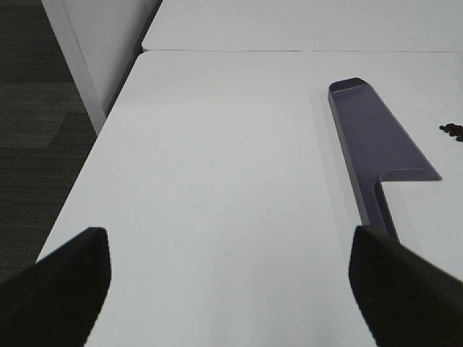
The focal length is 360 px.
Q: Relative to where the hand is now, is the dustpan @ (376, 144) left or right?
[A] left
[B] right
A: B
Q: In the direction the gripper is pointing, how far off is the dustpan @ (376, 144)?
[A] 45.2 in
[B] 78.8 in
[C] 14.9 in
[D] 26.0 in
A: C
